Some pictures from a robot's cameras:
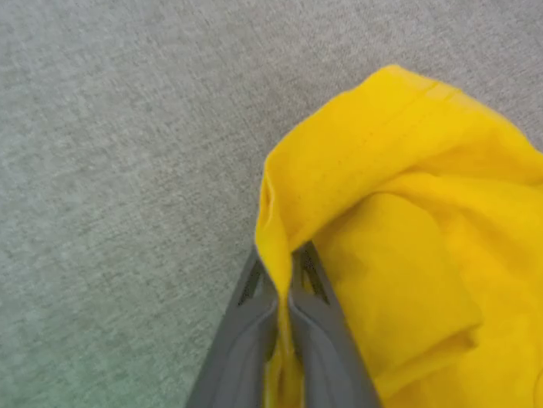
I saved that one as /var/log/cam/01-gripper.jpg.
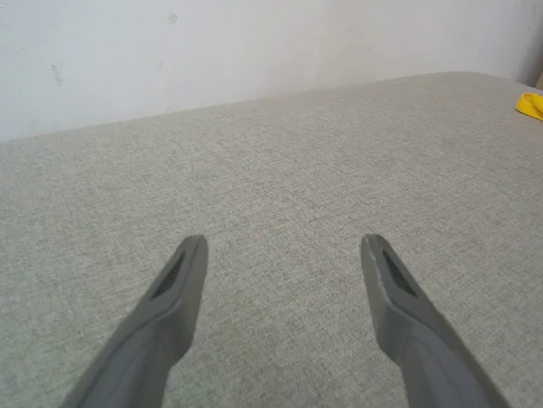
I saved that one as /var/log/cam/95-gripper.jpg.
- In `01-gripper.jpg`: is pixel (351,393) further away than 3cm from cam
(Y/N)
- Y
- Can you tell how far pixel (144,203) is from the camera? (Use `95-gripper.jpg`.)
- 19.5cm
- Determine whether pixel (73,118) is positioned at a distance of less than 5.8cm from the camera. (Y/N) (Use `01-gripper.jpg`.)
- N
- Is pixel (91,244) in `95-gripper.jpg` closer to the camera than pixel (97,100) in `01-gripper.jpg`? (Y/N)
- N
